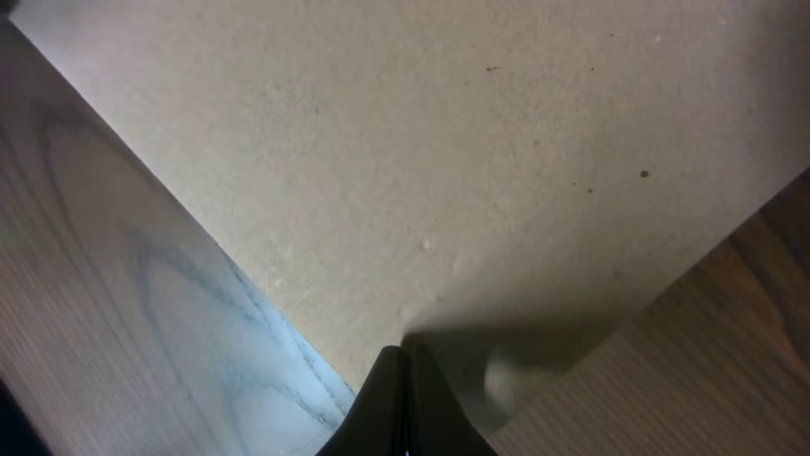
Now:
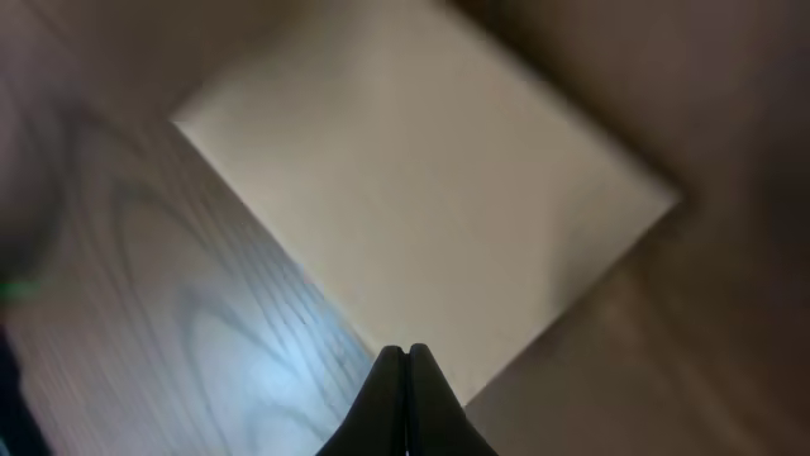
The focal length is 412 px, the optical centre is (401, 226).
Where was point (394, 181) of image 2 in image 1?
[332, 41]
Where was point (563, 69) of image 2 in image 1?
out of view
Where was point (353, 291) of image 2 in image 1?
[277, 246]
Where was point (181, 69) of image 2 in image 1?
out of view
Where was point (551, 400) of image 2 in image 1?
[608, 371]
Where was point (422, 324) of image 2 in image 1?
[393, 300]
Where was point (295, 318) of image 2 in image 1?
hidden
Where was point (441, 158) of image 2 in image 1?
out of view
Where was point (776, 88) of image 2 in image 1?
out of view
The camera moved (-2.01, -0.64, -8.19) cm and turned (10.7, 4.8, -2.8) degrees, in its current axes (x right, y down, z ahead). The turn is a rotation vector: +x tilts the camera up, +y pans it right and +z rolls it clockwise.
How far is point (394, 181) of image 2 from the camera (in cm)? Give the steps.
Same point in image 1: (332, 41)
Lens distortion: small
Corrected for the turn = (332, 41) rotated by (-10.7, -4.8, 2.8) degrees = (308, 121)
Parallax in x = 308 − 394 = -86 px
Pixels from centre = 308 − 401 = -93 px
Depth = (focal length × move right − pixels from centre × move ahead) ÷ parallax = (412 × (-2.01) − (-93) × (-8.19)) ÷ (-86) = (-828.12 − 761.67) ÷ (-86) = -1589.79 ÷ (-86) = 18.5 cm
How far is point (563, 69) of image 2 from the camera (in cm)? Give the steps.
Same point in image 1: out of view, so can't triangulate
Depth ≈ 27.9 cm
